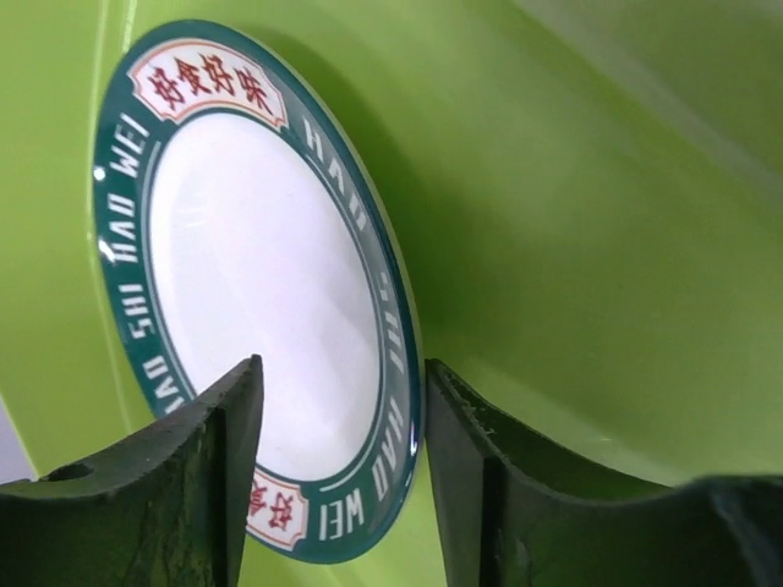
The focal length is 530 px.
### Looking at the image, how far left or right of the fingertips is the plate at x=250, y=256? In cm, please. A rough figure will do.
Something like 4 cm to the left.

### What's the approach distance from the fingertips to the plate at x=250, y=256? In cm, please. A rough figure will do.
About 6 cm, forward only.

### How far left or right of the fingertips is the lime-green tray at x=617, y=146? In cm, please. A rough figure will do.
Just about 6 cm to the right.

